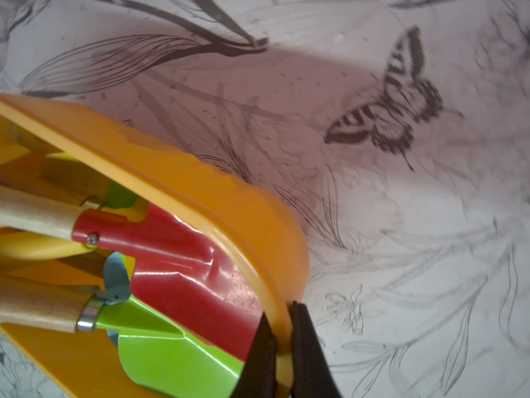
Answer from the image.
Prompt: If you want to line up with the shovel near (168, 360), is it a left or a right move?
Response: left

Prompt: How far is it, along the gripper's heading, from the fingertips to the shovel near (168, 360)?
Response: 20 millimeters

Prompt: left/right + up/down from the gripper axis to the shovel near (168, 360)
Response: left by 71 millimeters, down by 65 millimeters

